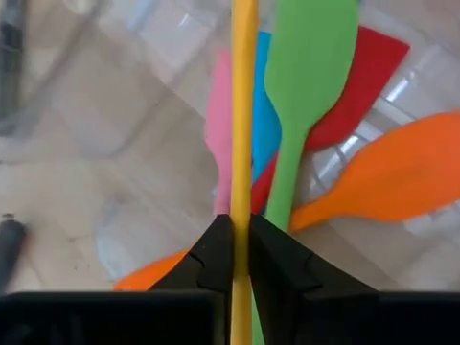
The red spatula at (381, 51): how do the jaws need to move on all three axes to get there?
7.0 cm to the right, 5.9 cm up and 5.5 cm forward.

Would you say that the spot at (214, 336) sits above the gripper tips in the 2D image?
No.

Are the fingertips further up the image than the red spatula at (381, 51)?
No.

